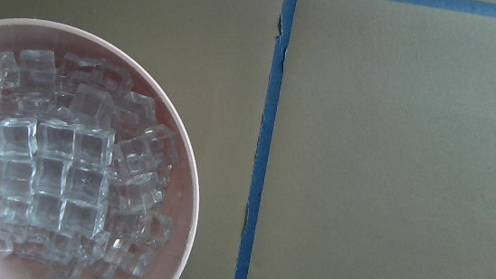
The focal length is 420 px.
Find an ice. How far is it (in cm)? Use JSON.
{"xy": [14, 132], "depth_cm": 28.3}
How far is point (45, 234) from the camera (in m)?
0.290
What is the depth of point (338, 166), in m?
0.334
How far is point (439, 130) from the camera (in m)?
0.330
